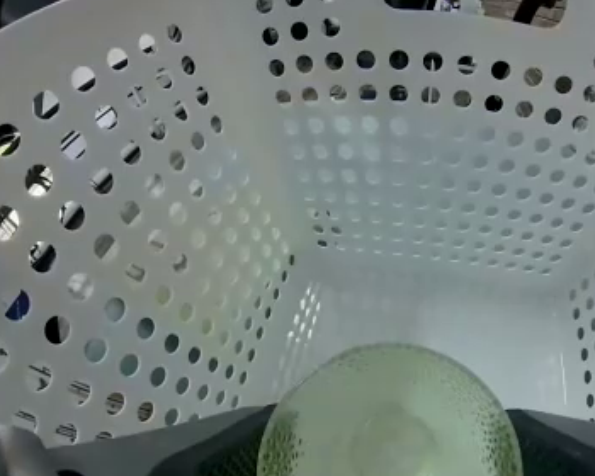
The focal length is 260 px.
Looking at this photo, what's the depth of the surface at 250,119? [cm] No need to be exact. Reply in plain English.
The depth at the surface at 250,119 is 15 cm.
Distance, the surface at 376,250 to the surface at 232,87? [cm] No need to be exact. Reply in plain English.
The distance separating the surface at 376,250 and the surface at 232,87 is roughly 14 cm.
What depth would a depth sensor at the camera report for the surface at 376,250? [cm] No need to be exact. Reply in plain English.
Measured from the camera, the surface at 376,250 is 19 cm away.
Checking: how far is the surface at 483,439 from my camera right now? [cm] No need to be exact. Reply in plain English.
From the viewpoint of this photo, the surface at 483,439 is 5 cm away.
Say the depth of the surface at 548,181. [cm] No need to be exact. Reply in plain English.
From the lens, the surface at 548,181 is about 10 cm away.
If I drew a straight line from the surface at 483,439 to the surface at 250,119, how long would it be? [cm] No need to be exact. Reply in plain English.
As the crow flies, the surface at 483,439 to the surface at 250,119 is 19 cm.
